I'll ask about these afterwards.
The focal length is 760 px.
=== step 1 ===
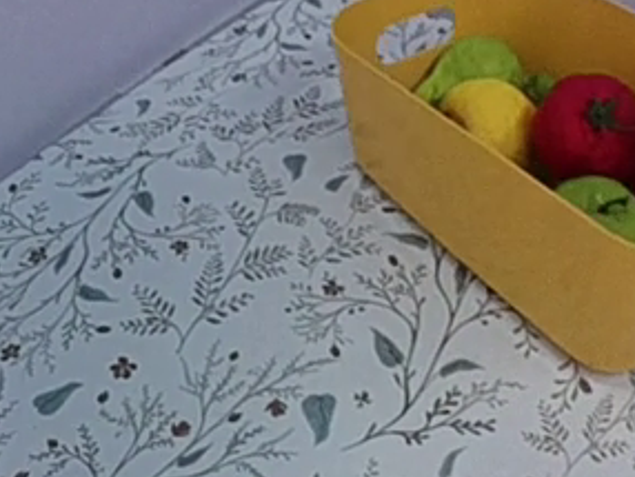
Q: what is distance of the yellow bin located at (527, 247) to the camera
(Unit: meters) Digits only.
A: 0.413
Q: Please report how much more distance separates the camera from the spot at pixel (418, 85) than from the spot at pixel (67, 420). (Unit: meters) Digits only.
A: 0.173
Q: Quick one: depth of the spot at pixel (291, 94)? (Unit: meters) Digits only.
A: 0.657
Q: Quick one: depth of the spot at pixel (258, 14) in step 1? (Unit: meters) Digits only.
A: 0.769
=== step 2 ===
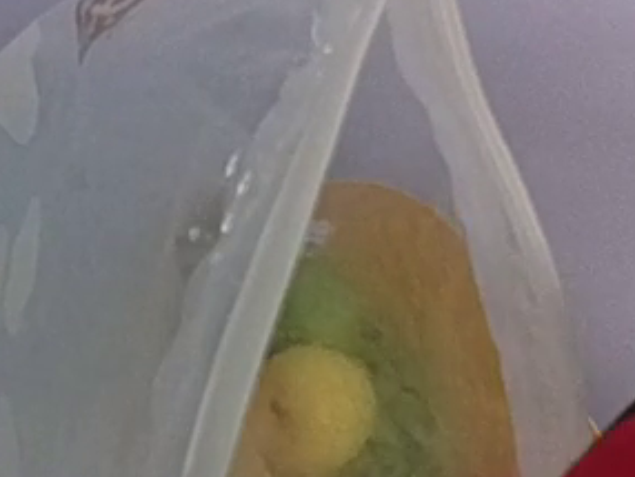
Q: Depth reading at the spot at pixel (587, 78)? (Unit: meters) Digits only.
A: 0.547
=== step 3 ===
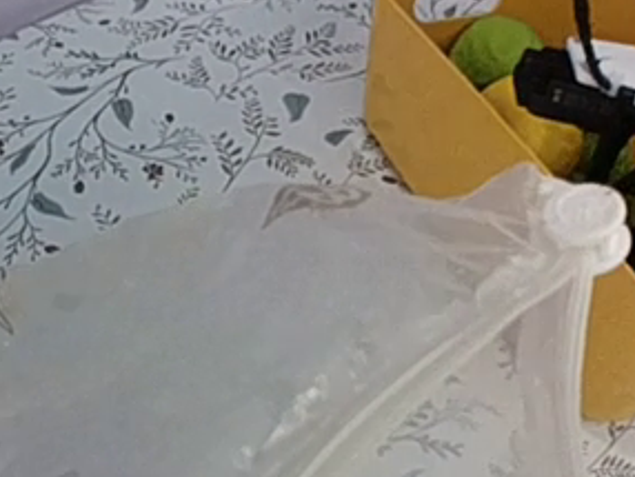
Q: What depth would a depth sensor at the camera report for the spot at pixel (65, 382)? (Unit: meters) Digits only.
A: 0.358
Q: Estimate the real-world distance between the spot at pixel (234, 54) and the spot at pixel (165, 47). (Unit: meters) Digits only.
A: 0.051
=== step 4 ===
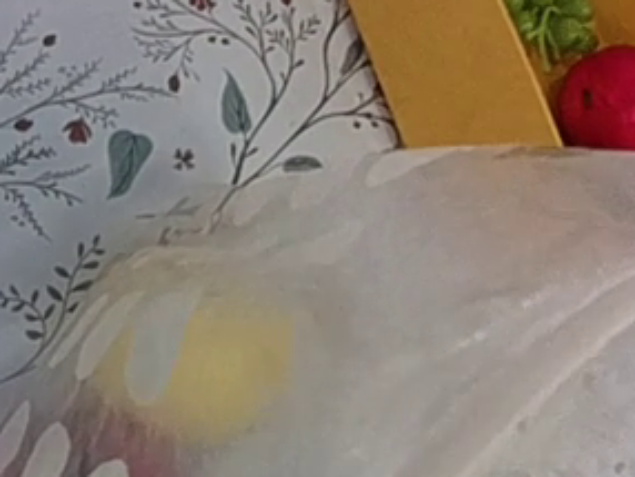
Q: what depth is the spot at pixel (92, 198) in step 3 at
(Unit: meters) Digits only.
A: 0.440
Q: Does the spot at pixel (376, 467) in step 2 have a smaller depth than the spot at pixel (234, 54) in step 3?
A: yes
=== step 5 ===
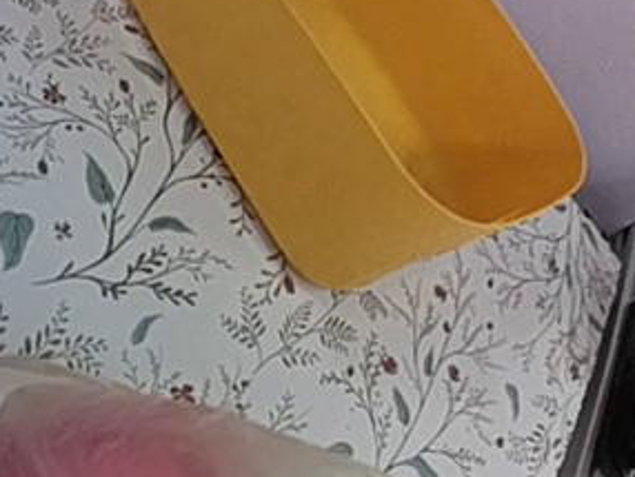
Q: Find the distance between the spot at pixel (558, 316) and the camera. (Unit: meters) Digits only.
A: 0.590
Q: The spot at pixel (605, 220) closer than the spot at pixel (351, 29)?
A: no
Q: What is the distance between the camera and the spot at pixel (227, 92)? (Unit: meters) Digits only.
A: 0.414
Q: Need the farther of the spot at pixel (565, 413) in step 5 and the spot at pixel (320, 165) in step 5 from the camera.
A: spot at pixel (565, 413) in step 5
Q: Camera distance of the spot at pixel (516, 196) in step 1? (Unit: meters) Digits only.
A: 0.396
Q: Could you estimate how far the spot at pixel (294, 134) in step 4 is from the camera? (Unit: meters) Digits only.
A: 0.368
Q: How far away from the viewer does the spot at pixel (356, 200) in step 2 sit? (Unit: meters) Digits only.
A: 0.500
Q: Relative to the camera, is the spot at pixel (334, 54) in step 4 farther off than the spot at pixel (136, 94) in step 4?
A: yes
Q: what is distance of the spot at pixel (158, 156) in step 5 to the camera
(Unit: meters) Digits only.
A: 0.422
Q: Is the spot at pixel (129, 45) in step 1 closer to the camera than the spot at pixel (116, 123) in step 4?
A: no
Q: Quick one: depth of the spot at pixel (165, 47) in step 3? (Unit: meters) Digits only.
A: 0.543
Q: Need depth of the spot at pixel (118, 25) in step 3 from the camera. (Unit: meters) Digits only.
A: 0.554
